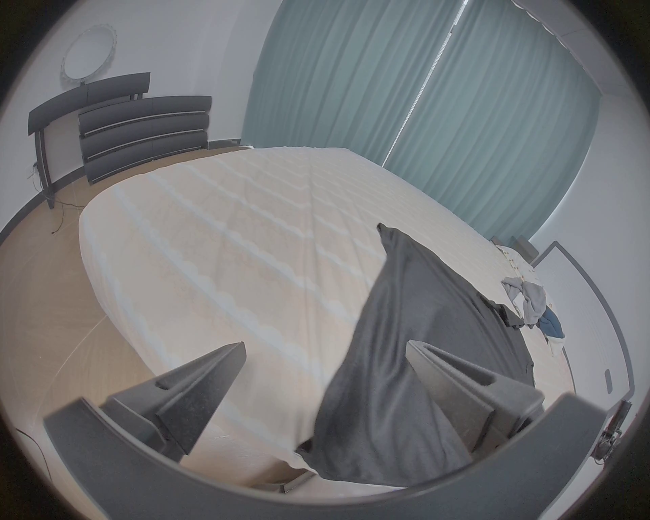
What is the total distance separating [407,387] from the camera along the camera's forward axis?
0.482ft

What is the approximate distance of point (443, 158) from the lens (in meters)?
1.145

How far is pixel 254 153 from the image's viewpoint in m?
0.459

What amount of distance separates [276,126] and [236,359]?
2.075 metres

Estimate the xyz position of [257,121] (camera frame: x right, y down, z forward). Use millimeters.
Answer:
(-738, -1523, 1549)

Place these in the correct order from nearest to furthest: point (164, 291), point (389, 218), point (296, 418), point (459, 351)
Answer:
point (296, 418) → point (164, 291) → point (459, 351) → point (389, 218)

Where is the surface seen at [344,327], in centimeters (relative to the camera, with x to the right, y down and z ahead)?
(2.2, 7.5, 18.5)

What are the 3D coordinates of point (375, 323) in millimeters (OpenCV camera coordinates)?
(61, 75, 195)

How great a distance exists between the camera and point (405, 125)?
112.5 cm

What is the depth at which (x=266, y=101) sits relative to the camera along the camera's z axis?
138.7cm

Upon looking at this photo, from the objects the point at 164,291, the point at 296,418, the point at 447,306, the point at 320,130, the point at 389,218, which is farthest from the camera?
the point at 320,130

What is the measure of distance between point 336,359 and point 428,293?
0.672 feet

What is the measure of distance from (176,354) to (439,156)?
1.760m

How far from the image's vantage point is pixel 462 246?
1.905ft

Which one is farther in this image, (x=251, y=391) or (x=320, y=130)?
(x=320, y=130)

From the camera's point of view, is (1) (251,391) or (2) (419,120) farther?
(2) (419,120)

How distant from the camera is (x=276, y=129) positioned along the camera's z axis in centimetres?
153.6

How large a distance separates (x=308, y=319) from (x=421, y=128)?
5.397 ft

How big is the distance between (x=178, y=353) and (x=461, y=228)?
1.208 m

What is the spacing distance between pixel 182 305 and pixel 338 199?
37.5 cm

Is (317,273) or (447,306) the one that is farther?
(447,306)

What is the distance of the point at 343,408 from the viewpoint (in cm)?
12.0

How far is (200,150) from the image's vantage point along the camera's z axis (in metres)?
1.371
